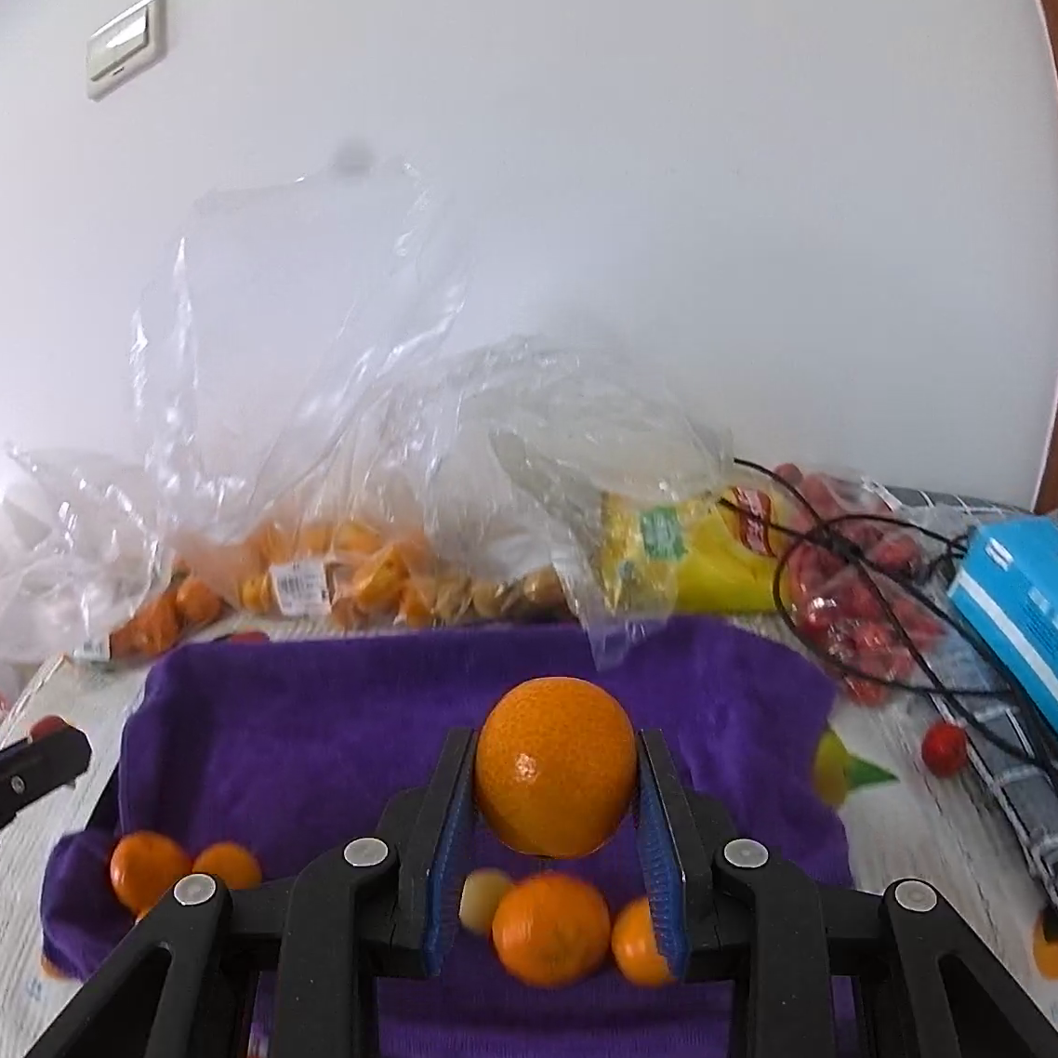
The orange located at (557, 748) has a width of 3.0 centimetres.
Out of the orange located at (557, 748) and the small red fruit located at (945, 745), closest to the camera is the orange.
